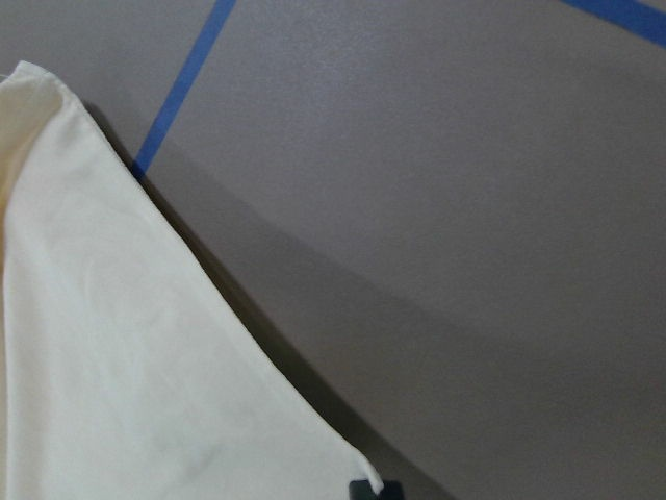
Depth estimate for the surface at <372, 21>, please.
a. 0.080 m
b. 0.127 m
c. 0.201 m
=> c. 0.201 m
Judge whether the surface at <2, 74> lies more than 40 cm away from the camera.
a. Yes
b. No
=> b. No
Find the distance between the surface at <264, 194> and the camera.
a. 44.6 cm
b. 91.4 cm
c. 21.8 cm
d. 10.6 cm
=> c. 21.8 cm
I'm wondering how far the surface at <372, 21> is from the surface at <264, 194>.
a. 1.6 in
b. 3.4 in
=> b. 3.4 in
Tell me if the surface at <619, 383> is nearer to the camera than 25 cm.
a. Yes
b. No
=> a. Yes
